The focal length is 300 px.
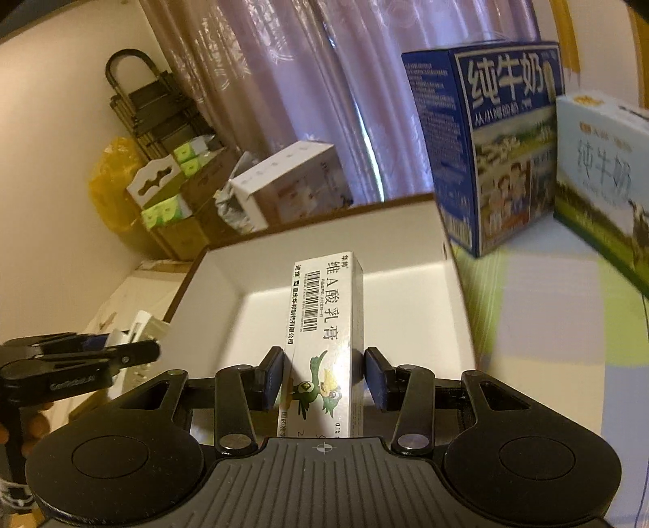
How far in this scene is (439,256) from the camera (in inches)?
15.50

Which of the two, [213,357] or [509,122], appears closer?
[509,122]

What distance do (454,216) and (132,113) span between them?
1738 millimetres

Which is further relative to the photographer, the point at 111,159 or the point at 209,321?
the point at 111,159

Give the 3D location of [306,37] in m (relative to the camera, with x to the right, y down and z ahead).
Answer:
(-0.082, -1.067, 1.022)

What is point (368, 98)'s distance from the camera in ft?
3.80

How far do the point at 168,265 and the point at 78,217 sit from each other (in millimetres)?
604

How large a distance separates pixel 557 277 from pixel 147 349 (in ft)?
1.51

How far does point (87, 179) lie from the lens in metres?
1.17

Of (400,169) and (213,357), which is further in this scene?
(400,169)

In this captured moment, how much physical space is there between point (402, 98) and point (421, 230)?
3.433 ft

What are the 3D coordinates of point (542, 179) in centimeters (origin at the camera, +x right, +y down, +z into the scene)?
(31.8, -14.8, 34.1)

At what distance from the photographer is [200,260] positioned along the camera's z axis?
16.81 inches

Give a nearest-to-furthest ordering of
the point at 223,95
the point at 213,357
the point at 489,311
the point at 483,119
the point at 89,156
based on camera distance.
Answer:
the point at 483,119, the point at 489,311, the point at 213,357, the point at 89,156, the point at 223,95

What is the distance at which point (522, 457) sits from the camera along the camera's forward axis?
0.147ft

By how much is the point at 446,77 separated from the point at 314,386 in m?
0.30

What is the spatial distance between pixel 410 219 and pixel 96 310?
1692mm

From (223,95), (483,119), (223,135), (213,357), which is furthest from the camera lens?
(223,135)

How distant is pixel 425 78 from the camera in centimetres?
26.8

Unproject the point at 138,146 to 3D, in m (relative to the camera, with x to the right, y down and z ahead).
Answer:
(-1.004, -0.728, 1.302)

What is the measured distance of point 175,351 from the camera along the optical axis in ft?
1.14

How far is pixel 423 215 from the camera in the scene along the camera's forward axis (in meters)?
0.35

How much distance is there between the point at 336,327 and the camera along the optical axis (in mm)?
133
